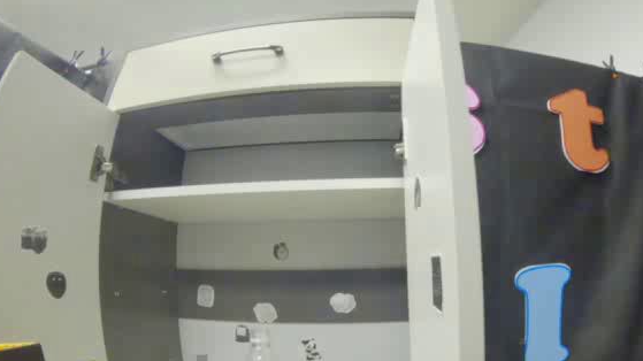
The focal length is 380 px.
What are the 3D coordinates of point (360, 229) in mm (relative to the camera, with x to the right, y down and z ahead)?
(77, 111, 724)

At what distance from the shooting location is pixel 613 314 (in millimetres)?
649

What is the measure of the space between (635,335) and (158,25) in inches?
115.30

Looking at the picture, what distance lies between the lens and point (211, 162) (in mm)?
798

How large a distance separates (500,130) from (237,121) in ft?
1.995

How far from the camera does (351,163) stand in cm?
75.8

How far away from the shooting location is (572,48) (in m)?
1.448

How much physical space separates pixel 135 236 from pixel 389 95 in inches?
20.32

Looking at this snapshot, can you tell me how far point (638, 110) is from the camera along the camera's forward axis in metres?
0.792

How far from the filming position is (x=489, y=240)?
75.4 cm

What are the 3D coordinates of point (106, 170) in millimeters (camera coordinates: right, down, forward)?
(-348, -31, 521)

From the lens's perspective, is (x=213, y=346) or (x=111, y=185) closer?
(x=111, y=185)

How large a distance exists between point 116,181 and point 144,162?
10.2 cm

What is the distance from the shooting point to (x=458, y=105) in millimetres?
221

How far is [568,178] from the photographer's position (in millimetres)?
764

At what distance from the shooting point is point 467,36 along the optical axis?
2254 millimetres

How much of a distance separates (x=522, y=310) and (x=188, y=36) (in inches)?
37.41

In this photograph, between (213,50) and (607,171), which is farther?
(607,171)

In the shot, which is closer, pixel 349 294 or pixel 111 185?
pixel 111 185

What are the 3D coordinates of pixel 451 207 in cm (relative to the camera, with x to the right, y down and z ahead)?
(7.5, 1.7, 20.3)

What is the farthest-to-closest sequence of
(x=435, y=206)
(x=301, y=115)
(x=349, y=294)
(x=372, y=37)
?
1. (x=349, y=294)
2. (x=301, y=115)
3. (x=372, y=37)
4. (x=435, y=206)

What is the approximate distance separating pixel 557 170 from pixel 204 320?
918 millimetres

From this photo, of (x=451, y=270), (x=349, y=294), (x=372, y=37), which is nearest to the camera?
(x=451, y=270)
